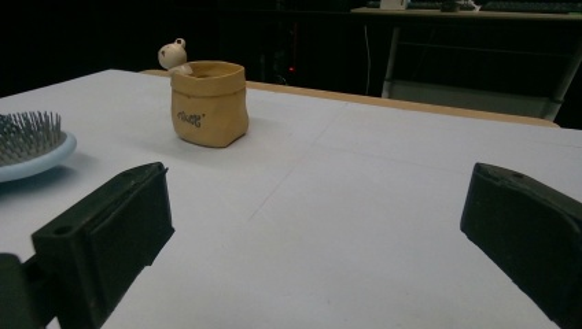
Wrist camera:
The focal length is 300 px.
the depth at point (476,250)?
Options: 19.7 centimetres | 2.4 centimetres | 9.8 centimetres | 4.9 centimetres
19.7 centimetres
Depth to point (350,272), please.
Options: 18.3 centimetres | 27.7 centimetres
18.3 centimetres
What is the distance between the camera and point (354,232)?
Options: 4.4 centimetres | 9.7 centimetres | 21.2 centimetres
21.2 centimetres
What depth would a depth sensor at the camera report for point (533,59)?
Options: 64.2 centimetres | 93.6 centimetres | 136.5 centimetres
136.5 centimetres
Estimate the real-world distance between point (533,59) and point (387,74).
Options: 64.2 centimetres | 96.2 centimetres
64.2 centimetres
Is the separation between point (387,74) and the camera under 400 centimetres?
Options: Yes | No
Yes
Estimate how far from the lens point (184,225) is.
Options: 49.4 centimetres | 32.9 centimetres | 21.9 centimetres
21.9 centimetres
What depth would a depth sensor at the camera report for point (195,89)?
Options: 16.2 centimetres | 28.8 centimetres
28.8 centimetres
